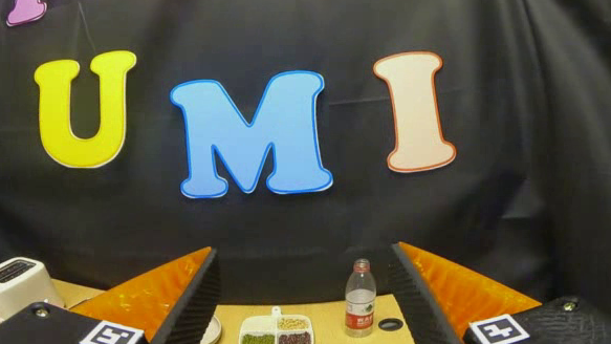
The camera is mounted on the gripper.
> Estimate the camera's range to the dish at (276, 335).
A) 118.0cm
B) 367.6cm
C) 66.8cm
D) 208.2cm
C
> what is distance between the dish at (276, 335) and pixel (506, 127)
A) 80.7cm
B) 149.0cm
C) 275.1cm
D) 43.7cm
A
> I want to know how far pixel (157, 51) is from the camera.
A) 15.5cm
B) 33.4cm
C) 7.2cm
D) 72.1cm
D
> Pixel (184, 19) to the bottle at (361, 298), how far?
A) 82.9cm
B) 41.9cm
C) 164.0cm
A
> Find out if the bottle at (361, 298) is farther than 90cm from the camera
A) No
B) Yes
A
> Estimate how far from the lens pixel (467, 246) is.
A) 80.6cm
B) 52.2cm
A
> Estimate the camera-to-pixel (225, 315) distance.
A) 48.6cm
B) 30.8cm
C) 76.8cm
C
